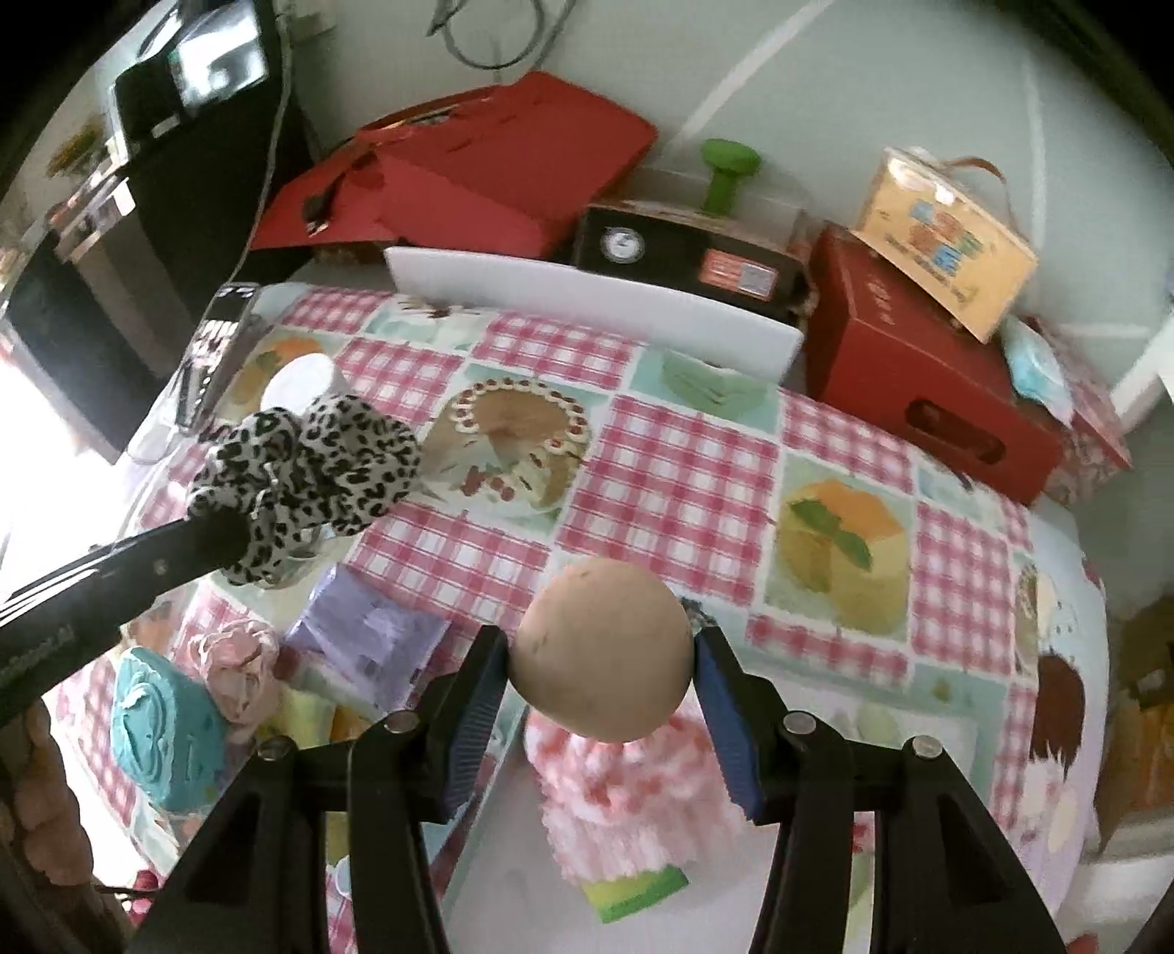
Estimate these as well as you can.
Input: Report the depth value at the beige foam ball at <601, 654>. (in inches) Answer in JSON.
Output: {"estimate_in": 4.2}
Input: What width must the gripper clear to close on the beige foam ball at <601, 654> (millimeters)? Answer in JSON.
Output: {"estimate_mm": 46}
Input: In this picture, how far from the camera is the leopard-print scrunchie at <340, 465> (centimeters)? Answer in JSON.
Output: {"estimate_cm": 13.3}
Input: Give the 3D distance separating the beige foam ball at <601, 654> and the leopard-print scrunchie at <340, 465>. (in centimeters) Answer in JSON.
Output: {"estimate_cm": 10.4}
